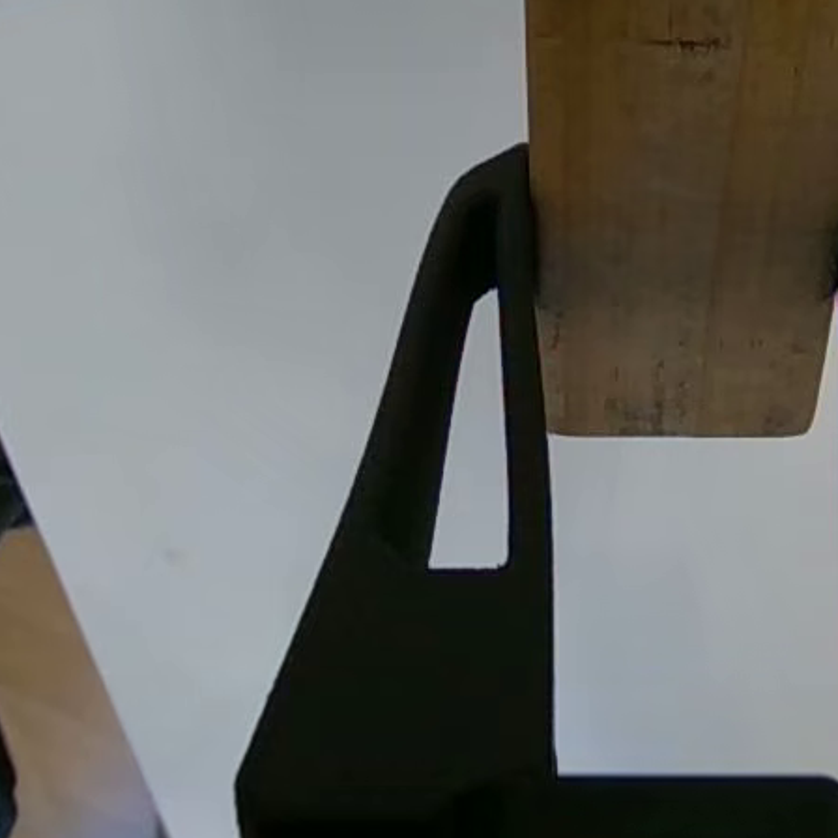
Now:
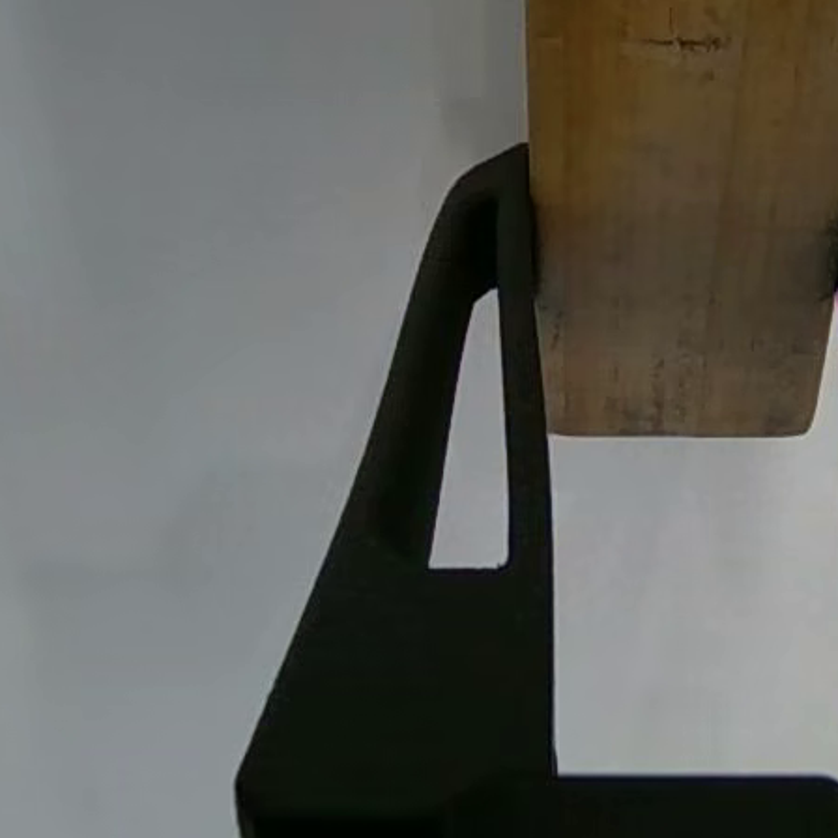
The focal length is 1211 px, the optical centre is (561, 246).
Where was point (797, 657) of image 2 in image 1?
out of view
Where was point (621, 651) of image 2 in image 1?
out of view
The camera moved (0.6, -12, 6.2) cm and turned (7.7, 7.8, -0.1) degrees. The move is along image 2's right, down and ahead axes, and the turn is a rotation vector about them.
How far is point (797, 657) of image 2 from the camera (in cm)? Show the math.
Same point in image 1: out of view, so can't triangulate
Depth by eye ≈ 24.2 cm
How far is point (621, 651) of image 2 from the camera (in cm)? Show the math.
Same point in image 1: out of view, so can't triangulate
Depth by eye ≈ 23.4 cm
